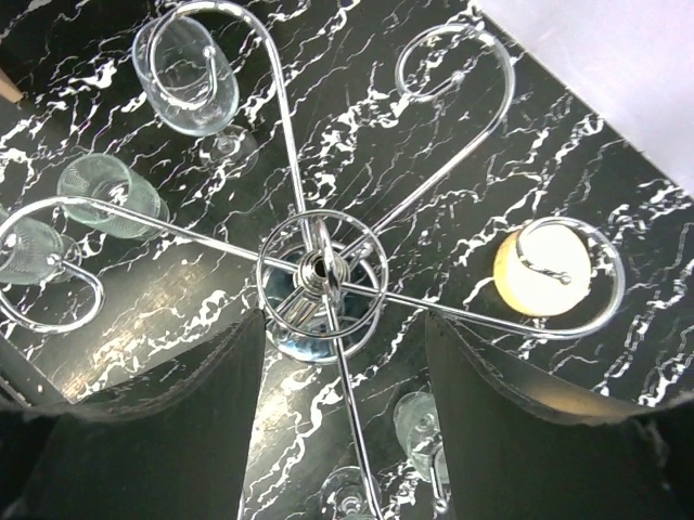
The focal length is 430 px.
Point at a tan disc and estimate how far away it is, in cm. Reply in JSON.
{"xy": [553, 246], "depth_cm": 49.0}
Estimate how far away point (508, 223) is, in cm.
53.2
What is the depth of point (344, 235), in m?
0.515
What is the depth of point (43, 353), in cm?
47.4
